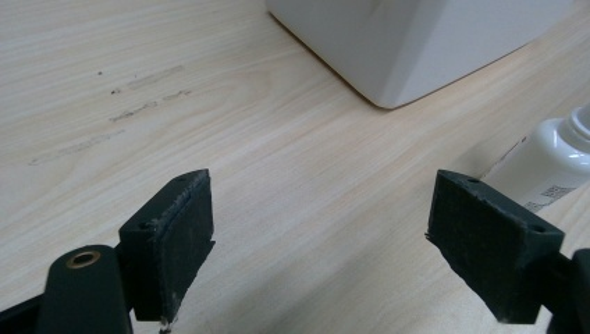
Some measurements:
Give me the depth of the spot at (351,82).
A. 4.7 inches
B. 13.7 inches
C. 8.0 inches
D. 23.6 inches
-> C
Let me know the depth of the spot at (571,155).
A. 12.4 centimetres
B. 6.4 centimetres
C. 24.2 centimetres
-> A
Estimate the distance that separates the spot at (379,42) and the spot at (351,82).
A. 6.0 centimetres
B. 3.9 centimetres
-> B
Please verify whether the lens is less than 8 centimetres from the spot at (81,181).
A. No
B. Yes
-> A
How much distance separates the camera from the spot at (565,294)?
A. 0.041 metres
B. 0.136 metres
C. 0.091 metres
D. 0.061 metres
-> D
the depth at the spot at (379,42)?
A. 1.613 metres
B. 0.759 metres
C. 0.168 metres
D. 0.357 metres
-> C
